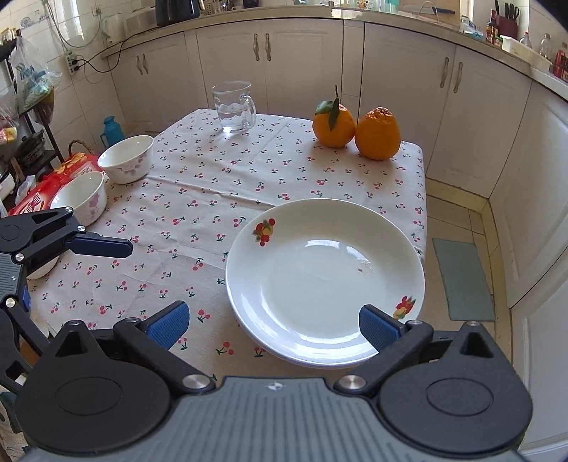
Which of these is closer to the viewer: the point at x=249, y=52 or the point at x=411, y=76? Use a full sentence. Depth-wise, of the point at x=249, y=52 and the point at x=411, y=76, the nearer is the point at x=411, y=76.
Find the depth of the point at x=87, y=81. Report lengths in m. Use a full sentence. Measured from the camera, the point at x=87, y=81 is 1.206 meters away.
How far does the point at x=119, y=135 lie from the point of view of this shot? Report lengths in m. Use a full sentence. Relative to the camera, the point at x=119, y=135 sits at a depth of 1.450 meters.
